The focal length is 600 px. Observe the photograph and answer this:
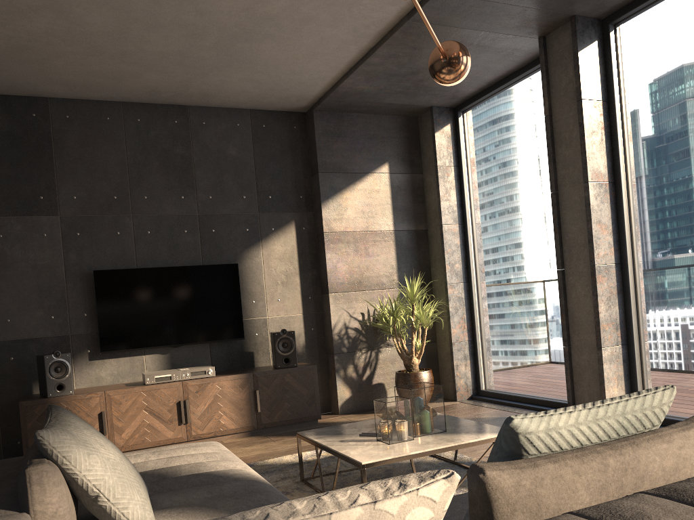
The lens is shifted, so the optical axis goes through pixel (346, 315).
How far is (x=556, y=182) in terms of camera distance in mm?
4623

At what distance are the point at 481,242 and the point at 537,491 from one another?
493cm

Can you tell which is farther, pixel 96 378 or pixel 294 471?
pixel 96 378

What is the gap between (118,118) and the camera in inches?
210

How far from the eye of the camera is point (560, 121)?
455cm

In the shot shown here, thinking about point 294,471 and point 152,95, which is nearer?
point 294,471

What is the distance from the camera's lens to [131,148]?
5.37 m

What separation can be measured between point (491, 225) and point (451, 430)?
9.93 feet

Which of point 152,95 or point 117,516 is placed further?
point 152,95

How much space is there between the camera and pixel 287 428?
5.37 m

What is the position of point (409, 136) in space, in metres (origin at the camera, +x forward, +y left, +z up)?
(6.31, -0.65, 1.88)

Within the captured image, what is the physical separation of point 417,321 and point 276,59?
271cm

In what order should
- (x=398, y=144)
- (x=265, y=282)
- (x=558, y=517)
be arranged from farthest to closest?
(x=398, y=144)
(x=265, y=282)
(x=558, y=517)

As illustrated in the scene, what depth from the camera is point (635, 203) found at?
170 inches

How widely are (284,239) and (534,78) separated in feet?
8.80

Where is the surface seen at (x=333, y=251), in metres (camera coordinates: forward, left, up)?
(5.93, 0.13, 0.63)

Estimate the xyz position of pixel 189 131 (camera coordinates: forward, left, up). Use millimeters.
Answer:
(5575, 1468, 1707)

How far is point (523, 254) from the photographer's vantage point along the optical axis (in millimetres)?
5433

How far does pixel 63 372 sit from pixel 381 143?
371 centimetres

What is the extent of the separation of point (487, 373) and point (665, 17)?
11.1 ft

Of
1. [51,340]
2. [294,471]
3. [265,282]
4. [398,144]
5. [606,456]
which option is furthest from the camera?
[398,144]

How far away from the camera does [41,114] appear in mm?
5077

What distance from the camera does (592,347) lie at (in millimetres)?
4448
